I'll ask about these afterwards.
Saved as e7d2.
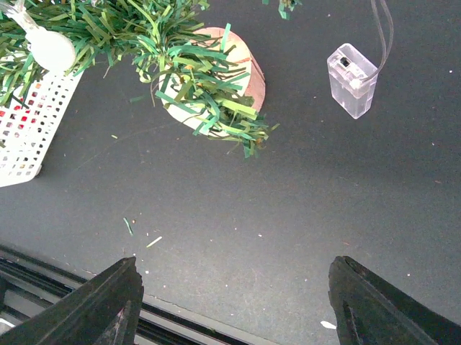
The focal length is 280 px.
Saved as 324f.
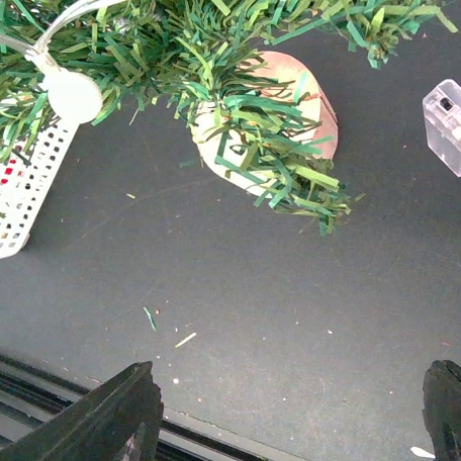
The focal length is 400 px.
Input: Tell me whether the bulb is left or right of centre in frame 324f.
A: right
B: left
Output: B
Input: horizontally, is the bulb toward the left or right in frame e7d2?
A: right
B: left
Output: B
